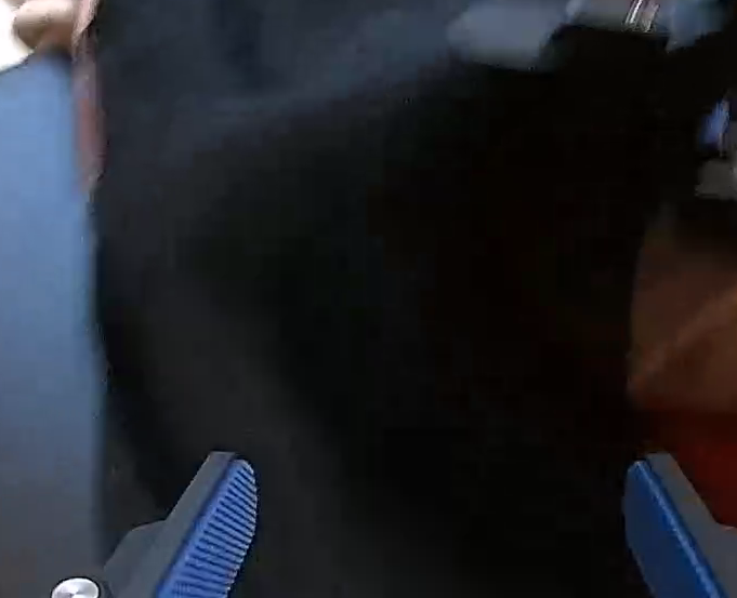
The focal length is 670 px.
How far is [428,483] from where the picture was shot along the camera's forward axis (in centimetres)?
20.6

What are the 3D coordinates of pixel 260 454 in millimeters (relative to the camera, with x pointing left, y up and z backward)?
(34, -48, -199)

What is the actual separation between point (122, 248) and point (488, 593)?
0.17 metres

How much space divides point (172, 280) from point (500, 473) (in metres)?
0.12

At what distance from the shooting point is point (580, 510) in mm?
205

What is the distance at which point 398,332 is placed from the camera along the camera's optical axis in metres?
0.20

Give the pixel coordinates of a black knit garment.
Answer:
(343,199)

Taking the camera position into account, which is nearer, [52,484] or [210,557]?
[210,557]

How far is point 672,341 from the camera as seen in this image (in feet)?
0.67

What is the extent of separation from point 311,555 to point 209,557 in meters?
0.10

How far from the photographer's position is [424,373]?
0.20 meters

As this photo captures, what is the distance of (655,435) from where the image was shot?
21.2cm

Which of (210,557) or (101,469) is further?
(101,469)

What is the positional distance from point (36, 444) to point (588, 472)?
188 mm

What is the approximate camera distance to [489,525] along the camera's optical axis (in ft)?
0.67

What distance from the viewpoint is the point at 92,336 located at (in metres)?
0.24

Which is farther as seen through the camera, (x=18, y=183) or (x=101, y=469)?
(x=18, y=183)

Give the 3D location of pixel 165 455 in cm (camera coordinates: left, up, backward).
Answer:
(6.8, -5.2, -21.0)
